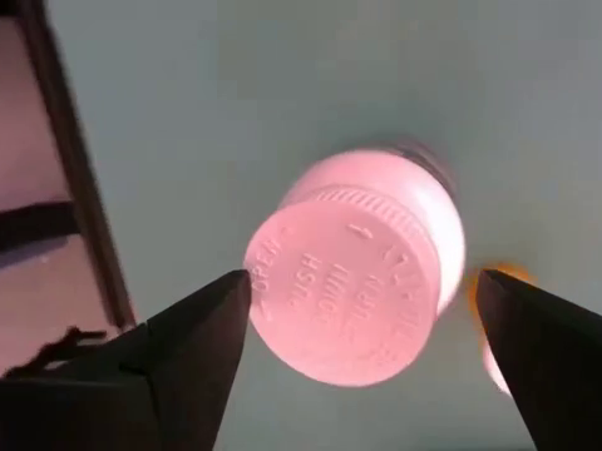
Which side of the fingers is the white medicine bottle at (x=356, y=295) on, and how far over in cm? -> left 0.5 centimetres
